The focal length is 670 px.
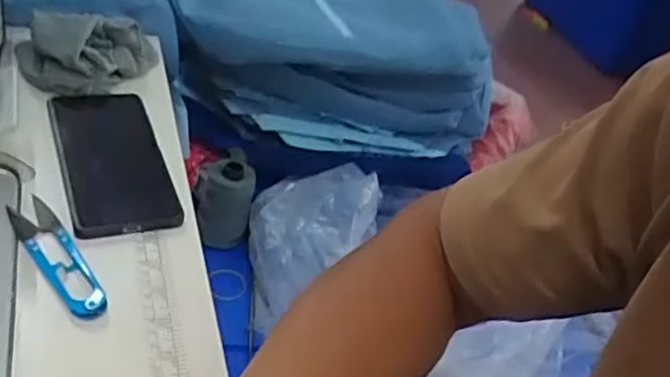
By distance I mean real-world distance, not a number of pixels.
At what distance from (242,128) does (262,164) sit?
0.307 feet

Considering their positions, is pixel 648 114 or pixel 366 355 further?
pixel 366 355

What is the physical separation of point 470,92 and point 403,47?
0.162 metres

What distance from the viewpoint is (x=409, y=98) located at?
3.330 feet

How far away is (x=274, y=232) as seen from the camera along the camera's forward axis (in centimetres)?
77.4

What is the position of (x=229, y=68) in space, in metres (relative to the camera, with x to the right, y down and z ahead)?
(-0.140, -0.160, 0.887)

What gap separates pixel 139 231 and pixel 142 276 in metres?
0.041

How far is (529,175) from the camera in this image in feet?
1.201

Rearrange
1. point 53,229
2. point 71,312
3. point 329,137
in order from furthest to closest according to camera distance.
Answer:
point 329,137 → point 53,229 → point 71,312

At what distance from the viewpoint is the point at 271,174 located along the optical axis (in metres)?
0.890

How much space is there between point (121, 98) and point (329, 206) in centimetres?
29.7

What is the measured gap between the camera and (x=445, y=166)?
1.014 meters

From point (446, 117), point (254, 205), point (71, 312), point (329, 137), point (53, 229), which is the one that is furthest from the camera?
point (446, 117)

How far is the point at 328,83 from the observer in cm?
93.0

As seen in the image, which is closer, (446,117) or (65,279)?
(65,279)

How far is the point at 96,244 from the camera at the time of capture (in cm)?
46.4

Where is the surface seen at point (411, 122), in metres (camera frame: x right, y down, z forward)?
(0.119, -0.103, 1.031)

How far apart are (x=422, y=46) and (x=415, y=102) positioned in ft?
0.278

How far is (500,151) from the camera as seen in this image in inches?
47.35

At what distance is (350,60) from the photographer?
0.926 m

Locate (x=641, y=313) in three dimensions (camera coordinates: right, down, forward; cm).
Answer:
(13.7, 5.6, 29.7)

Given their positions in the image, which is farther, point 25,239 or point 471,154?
point 471,154

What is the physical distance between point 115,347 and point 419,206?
0.206 meters
